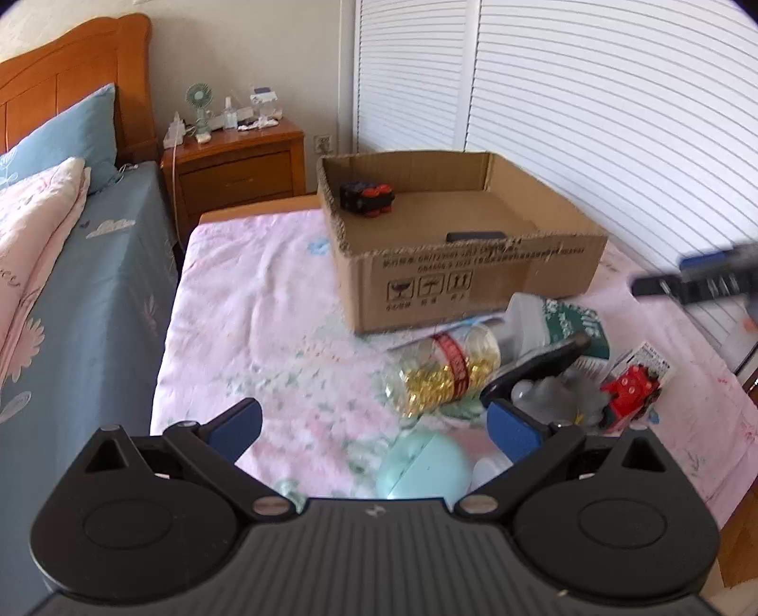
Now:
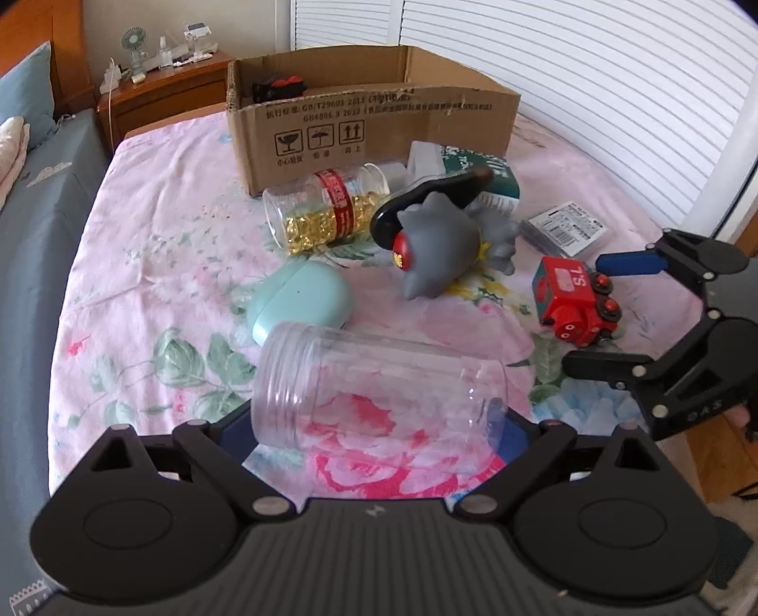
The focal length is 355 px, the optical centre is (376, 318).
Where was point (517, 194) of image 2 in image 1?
[607, 355]
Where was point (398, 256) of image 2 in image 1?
hidden
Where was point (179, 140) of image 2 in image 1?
[263, 241]
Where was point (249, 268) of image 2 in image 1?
[363, 423]
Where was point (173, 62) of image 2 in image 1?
[238, 125]
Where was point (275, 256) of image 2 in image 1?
[388, 412]
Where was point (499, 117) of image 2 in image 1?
[588, 258]
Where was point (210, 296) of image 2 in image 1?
[326, 450]
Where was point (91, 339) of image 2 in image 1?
hidden
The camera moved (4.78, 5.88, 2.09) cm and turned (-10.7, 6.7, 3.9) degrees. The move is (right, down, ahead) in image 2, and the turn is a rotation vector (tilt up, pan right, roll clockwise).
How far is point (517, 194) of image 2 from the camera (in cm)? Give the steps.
Match in image 1: (607, 355)
Lens distortion: too large to triangulate
Estimated depth ~ 21.8 cm
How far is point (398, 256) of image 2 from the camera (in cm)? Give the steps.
Match in image 1: hidden, so can't triangulate
Estimated depth ~ 18.6 cm
